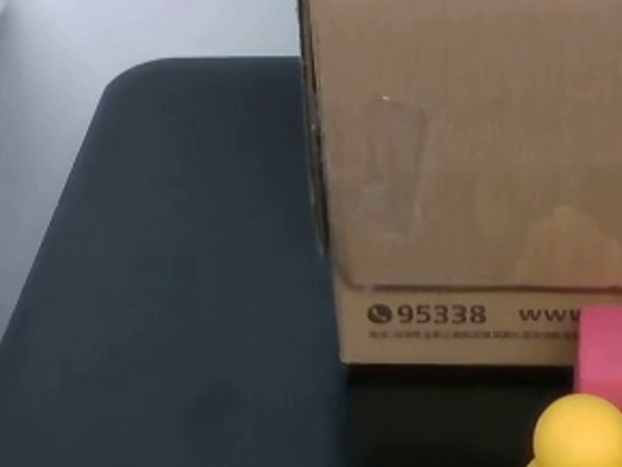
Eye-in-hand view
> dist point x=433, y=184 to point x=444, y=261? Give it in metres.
That's roughly 0.030 m.
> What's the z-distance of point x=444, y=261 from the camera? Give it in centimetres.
About 40.3 cm.
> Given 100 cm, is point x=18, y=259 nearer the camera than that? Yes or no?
yes
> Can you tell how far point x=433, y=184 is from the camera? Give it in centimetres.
The camera is 38.4 cm from point x=433, y=184.
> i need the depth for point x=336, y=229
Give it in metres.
I'd estimate 0.400 m.
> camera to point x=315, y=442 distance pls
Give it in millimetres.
Somewhere near 419 mm.
